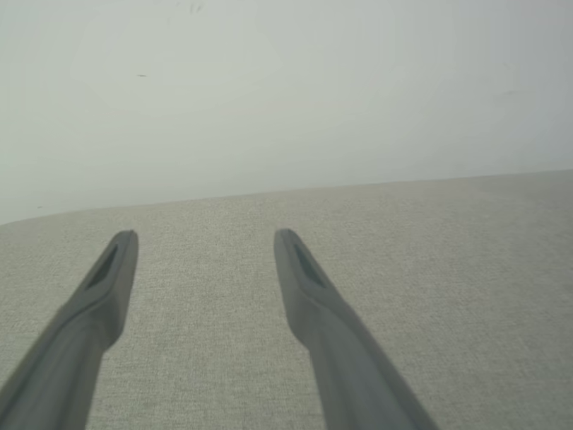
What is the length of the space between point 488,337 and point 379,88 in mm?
503

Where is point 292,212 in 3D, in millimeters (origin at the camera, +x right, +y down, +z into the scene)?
(6, -3, 435)

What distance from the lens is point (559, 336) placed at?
266mm

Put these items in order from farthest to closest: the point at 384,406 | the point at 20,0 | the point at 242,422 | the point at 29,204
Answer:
the point at 29,204
the point at 20,0
the point at 242,422
the point at 384,406

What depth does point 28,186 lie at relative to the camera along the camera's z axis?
0.637 meters

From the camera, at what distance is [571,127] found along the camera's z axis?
75.2 cm

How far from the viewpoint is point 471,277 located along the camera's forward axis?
1.046ft

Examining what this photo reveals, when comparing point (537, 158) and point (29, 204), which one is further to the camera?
point (537, 158)

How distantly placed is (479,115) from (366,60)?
0.249 metres

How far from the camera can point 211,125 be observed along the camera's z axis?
0.637 m

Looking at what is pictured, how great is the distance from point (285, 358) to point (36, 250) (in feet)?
1.109

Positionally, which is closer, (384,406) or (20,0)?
(384,406)

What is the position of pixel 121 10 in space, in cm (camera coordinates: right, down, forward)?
(-27.0, -34.3, 52.8)

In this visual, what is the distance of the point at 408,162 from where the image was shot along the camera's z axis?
0.736 m

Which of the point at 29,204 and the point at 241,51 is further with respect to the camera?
the point at 29,204

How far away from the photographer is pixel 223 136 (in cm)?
65.1

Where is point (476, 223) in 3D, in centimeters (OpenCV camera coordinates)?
(19.6, 0.8, 39.9)

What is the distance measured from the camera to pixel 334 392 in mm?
70

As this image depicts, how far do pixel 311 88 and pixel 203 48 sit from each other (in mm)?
203

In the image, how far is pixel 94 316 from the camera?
0.227ft

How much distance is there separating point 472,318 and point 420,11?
0.537 metres

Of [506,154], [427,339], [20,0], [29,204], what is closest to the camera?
[427,339]

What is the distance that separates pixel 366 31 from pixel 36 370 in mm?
674
